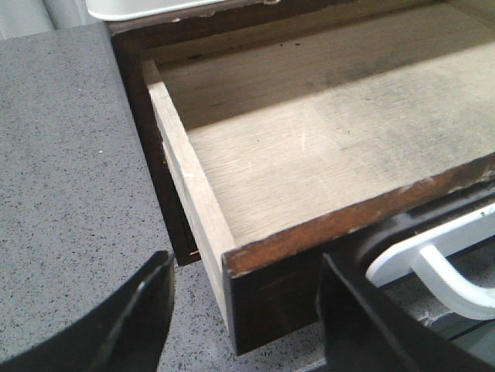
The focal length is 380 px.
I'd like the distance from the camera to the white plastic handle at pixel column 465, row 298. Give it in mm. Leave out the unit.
126
